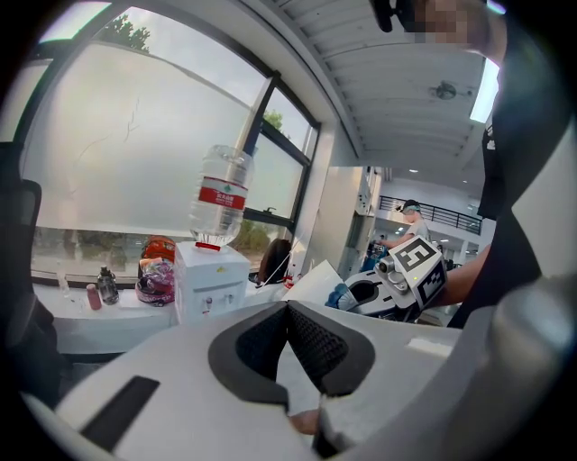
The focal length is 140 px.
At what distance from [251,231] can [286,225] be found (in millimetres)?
468

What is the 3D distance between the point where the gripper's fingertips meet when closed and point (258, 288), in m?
1.28

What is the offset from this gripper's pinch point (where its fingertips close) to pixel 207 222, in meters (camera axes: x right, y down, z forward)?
(-0.337, -0.086, 0.408)

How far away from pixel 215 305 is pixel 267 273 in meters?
0.85

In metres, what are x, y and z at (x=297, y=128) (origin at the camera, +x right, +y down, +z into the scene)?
(0.144, -1.379, 1.570)

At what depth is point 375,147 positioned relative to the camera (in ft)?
7.29

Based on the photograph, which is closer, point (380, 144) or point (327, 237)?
point (327, 237)

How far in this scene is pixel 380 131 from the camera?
1753 millimetres

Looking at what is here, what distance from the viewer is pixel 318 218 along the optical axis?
1616 mm

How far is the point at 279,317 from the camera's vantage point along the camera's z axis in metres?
0.09

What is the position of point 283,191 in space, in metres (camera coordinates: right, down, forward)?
(-0.044, -0.468, 1.571)

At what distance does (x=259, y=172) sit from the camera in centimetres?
125.6

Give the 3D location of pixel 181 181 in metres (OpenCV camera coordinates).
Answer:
(-0.764, -0.359, 0.810)

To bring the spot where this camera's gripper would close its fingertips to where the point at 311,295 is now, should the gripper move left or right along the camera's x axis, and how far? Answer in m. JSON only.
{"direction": "right", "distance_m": 0.022}

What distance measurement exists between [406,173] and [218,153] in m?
8.12

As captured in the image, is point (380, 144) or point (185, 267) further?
point (380, 144)

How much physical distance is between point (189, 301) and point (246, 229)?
3.427ft

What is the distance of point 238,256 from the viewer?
0.66 m

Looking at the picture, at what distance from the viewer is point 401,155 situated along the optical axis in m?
2.02

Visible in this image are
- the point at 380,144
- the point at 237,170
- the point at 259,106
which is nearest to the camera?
the point at 237,170

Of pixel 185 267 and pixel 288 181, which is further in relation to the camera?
pixel 288 181

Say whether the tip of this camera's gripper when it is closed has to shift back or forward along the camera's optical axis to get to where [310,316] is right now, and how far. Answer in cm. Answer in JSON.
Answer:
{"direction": "back", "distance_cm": 3.6}

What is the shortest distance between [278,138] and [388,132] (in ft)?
6.58

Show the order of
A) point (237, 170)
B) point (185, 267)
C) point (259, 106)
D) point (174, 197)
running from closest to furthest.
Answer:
point (185, 267)
point (237, 170)
point (174, 197)
point (259, 106)

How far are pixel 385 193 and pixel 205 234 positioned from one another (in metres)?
7.69

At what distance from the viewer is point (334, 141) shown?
63.78 inches

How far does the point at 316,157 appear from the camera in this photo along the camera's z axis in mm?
1717
